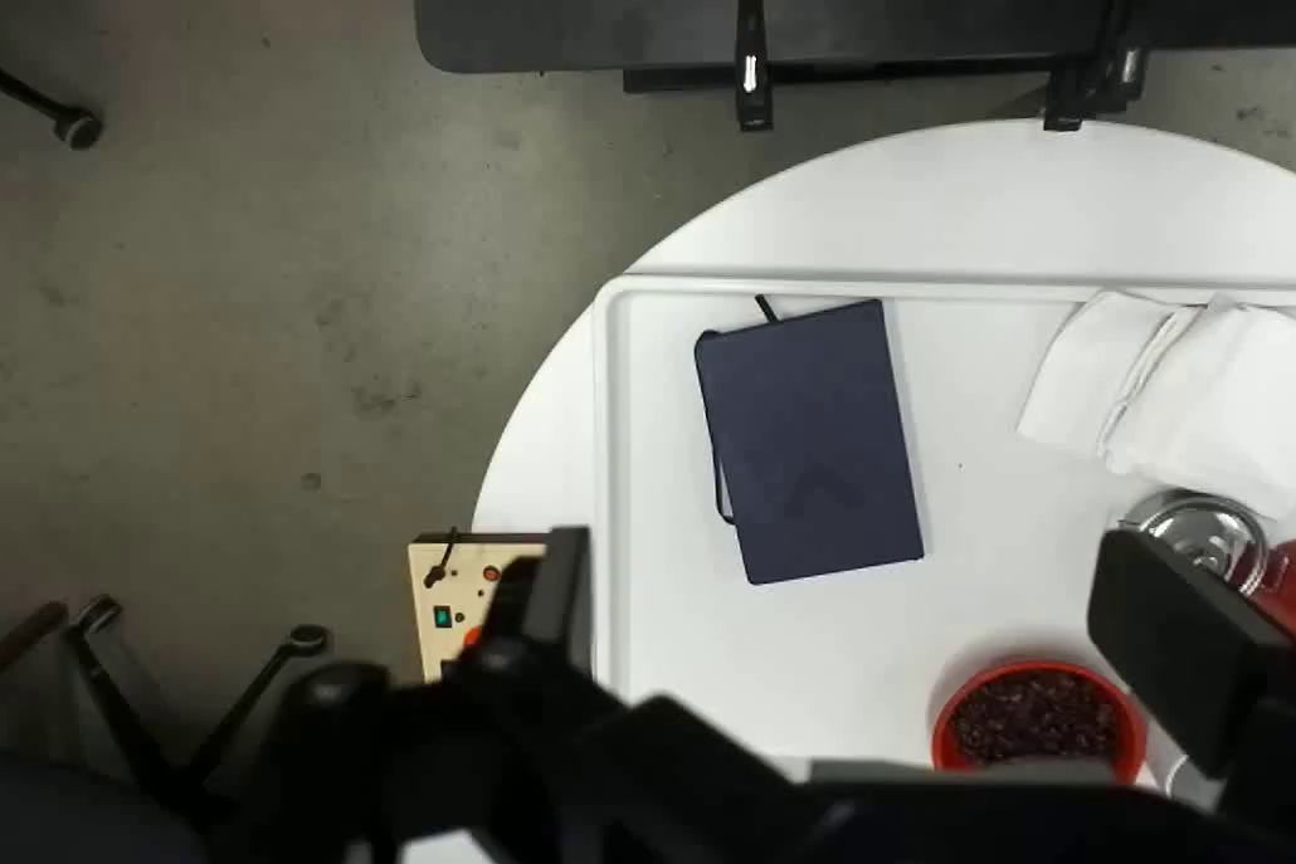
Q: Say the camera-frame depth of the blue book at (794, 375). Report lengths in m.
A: 0.721 m
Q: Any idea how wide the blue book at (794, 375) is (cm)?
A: 14.7 cm
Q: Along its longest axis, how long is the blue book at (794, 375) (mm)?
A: 212 mm
